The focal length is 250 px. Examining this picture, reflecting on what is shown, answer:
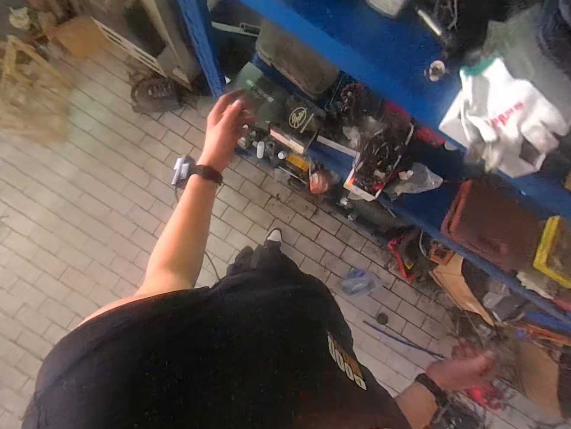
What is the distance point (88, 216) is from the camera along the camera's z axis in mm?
1559

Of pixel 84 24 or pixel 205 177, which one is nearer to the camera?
pixel 205 177

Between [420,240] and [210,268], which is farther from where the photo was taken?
[210,268]

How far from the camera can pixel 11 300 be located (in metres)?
1.404

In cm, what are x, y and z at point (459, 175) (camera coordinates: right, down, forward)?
(70.2, -15.7, 101.8)

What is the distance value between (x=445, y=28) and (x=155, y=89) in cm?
166.5

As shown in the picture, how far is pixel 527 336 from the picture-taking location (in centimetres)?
145.7

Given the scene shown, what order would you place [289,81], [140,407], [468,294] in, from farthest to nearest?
1. [468,294]
2. [289,81]
3. [140,407]

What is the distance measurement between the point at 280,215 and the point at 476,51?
4.256 ft

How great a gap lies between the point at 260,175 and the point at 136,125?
2.853 ft

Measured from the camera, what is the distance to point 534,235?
100.7 cm

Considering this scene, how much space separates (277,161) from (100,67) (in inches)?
56.28

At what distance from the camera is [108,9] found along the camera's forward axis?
1074 mm

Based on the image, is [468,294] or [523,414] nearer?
[468,294]

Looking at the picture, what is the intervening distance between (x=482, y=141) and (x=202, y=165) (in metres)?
0.509

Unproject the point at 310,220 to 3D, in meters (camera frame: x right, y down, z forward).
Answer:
(0.171, 0.039, 1.702)

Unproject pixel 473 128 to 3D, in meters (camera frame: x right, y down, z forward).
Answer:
(0.328, -0.150, 0.438)

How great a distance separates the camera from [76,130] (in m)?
1.565

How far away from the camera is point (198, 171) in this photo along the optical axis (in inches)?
19.50

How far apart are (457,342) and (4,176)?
3060 millimetres

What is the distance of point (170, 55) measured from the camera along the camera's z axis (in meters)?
1.353

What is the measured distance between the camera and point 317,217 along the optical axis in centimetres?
170.9

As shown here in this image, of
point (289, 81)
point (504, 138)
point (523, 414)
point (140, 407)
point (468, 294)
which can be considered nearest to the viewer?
point (140, 407)
